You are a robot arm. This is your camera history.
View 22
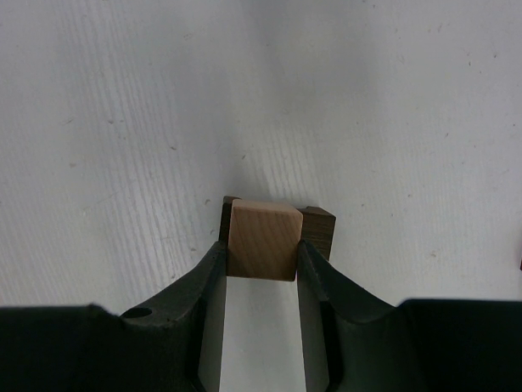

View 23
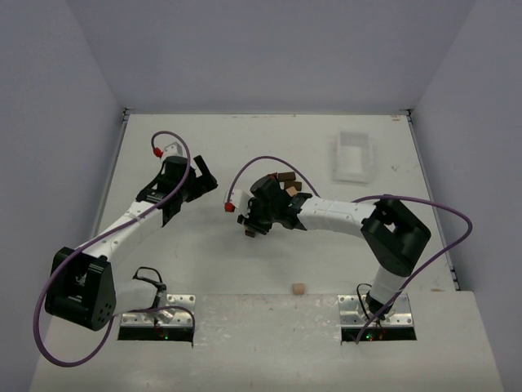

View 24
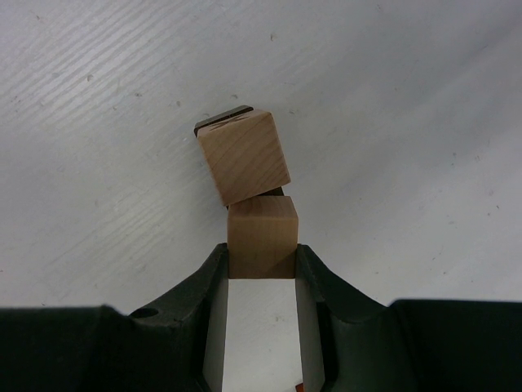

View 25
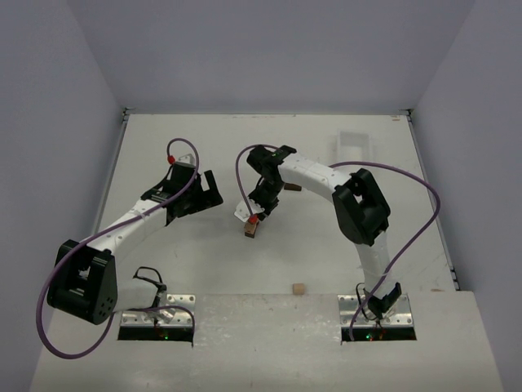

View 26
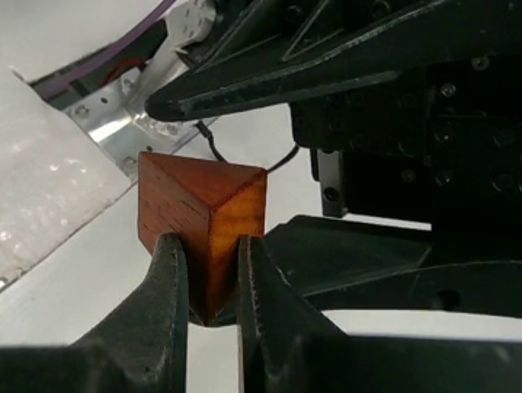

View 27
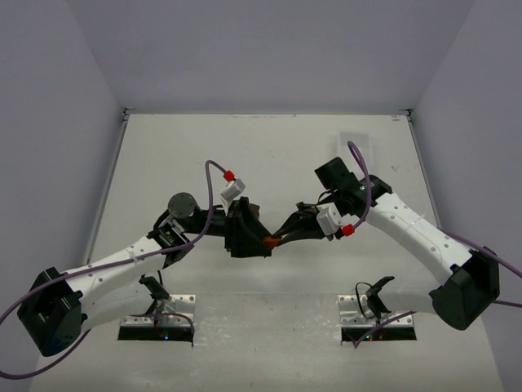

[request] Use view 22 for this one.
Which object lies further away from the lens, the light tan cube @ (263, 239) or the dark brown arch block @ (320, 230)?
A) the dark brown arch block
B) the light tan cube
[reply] A
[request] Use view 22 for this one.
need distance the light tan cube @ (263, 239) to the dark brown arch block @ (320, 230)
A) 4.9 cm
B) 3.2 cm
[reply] A
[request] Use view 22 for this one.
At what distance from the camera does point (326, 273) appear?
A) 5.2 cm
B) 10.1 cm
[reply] B
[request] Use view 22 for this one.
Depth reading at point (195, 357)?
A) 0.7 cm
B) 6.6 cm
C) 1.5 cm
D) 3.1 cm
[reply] B
